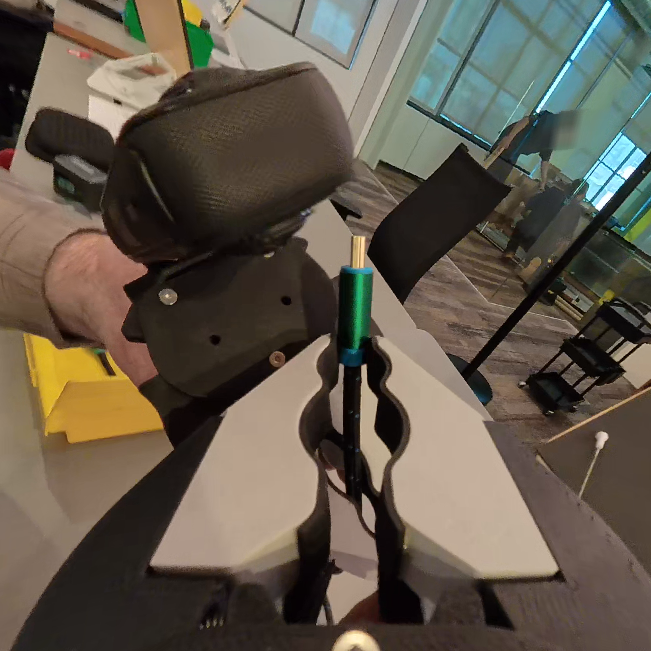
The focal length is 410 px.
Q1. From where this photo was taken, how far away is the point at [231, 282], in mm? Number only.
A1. 155

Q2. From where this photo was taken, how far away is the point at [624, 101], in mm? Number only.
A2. 4346

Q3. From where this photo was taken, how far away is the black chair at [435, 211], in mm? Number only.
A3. 1349

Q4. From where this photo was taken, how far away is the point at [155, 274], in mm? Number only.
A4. 149

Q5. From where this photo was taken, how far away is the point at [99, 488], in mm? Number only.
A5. 373

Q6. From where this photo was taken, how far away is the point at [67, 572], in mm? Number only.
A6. 61

